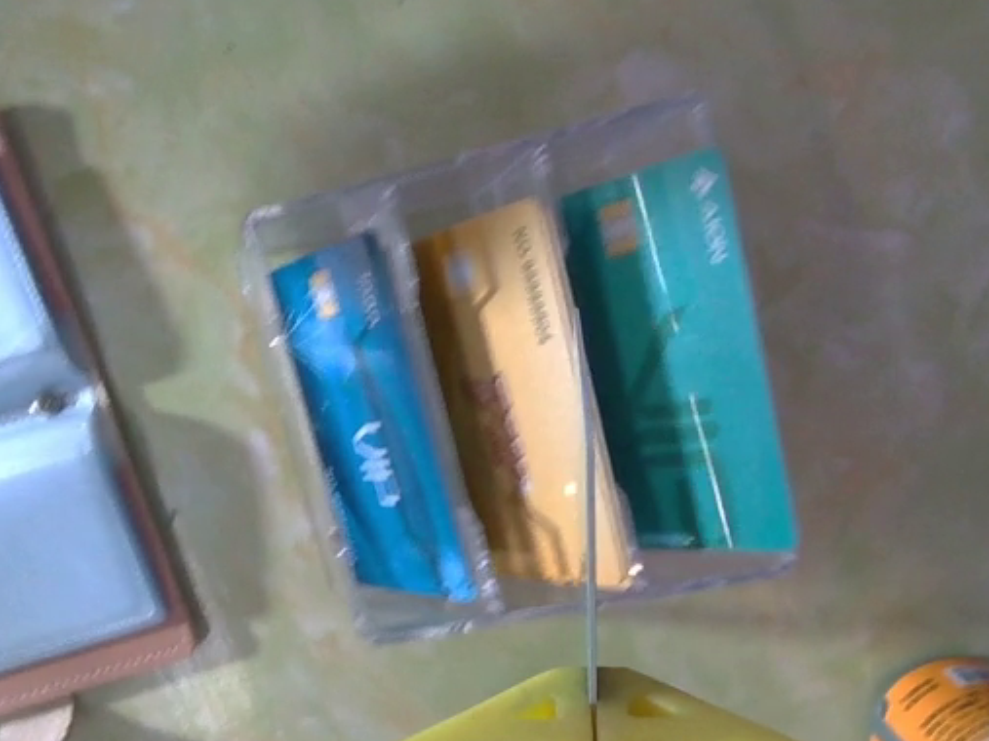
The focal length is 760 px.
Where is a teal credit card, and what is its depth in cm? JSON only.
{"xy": [658, 270], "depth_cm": 16.2}
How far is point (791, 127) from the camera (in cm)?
21.6
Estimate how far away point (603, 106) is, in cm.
21.1
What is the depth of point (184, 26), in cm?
20.0
